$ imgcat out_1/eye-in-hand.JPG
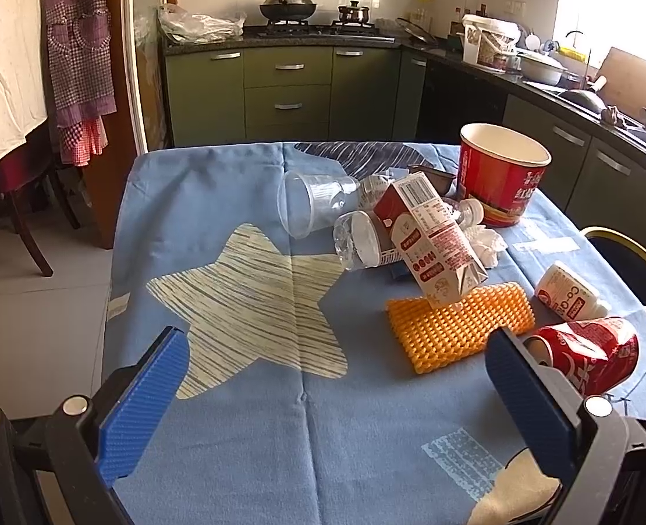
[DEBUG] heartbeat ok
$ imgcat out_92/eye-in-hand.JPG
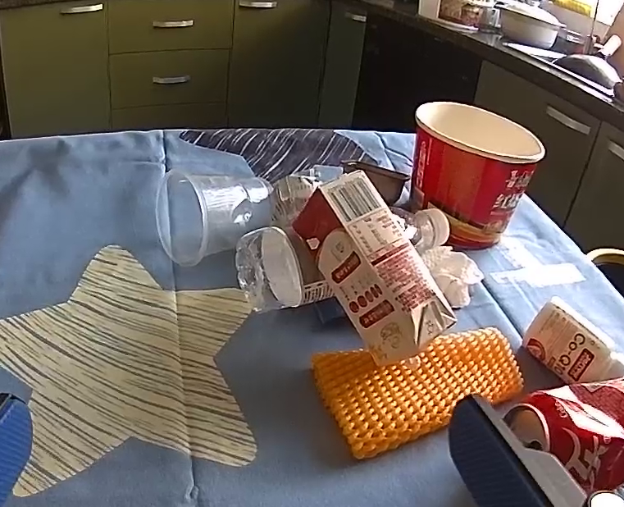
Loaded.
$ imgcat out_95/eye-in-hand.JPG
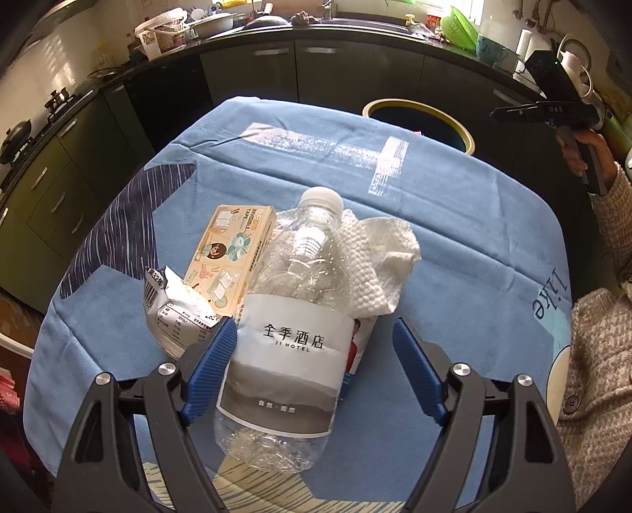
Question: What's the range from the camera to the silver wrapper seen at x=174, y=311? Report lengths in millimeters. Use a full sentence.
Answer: The camera sees the silver wrapper seen at x=174, y=311 at a depth of 119 mm.

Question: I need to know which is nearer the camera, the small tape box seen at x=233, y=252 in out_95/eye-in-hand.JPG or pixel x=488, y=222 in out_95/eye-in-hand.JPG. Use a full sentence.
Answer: When the small tape box seen at x=233, y=252 in out_95/eye-in-hand.JPG and pixel x=488, y=222 in out_95/eye-in-hand.JPG are compared by distance to the camera, the closer is the small tape box seen at x=233, y=252 in out_95/eye-in-hand.JPG.

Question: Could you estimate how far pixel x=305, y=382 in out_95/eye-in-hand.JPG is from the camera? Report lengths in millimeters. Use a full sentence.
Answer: The camera sees pixel x=305, y=382 in out_95/eye-in-hand.JPG at a depth of 99 mm.

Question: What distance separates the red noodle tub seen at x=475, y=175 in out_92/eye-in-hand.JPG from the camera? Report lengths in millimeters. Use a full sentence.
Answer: The red noodle tub seen at x=475, y=175 in out_92/eye-in-hand.JPG appears at a camera distance of 425 mm.

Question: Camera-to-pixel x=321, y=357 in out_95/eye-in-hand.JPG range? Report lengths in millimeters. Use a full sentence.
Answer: Seen from the camera, pixel x=321, y=357 in out_95/eye-in-hand.JPG lies at a depth of 107 mm.

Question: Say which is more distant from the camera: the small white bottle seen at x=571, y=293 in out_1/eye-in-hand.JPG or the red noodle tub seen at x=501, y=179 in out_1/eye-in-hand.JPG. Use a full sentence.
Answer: In terms of distance to the camera, between the small white bottle seen at x=571, y=293 in out_1/eye-in-hand.JPG and the red noodle tub seen at x=501, y=179 in out_1/eye-in-hand.JPG the larger belongs to the red noodle tub.

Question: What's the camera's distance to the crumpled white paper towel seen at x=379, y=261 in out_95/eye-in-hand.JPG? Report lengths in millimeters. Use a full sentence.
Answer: The camera sees the crumpled white paper towel seen at x=379, y=261 in out_95/eye-in-hand.JPG at a depth of 154 mm.

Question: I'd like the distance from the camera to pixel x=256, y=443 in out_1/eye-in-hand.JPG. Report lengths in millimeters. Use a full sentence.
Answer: The camera is separated from pixel x=256, y=443 in out_1/eye-in-hand.JPG by 229 mm.

